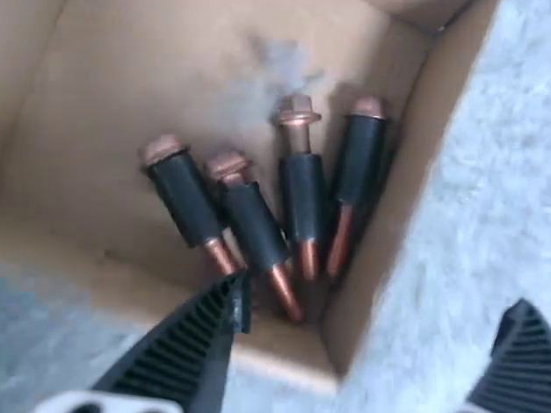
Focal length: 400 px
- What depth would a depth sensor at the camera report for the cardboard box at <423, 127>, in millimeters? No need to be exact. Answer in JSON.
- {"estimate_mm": 152}
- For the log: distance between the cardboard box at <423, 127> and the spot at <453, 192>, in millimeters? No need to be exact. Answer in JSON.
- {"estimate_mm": 45}
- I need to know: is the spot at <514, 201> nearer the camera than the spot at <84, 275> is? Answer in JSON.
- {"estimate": false}
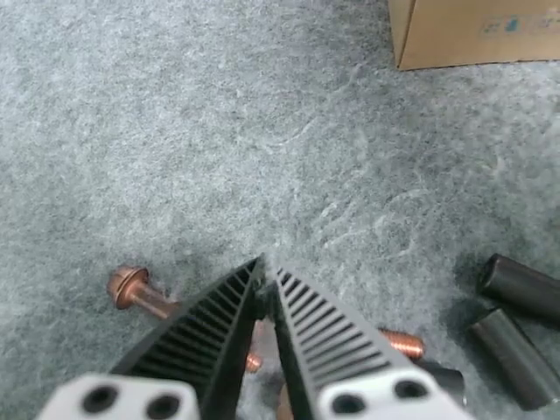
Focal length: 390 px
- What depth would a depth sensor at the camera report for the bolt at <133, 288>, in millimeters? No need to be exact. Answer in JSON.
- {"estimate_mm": 170}
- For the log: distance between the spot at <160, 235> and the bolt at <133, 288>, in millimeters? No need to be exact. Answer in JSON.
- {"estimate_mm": 29}
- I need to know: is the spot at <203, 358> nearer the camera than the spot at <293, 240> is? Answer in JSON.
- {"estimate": true}
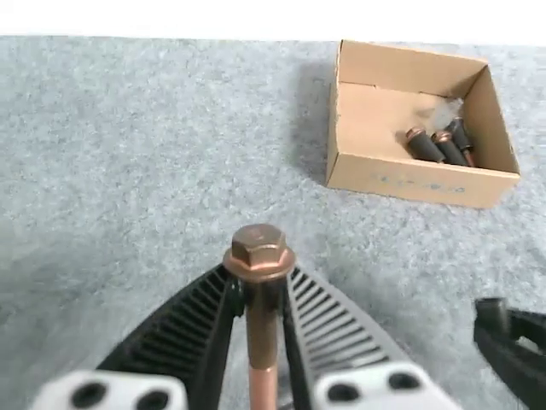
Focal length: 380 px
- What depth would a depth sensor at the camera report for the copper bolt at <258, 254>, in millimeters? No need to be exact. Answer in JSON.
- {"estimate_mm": 109}
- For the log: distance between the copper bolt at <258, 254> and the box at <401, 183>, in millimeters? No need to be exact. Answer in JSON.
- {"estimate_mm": 252}
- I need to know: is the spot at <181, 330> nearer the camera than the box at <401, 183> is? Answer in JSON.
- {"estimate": true}
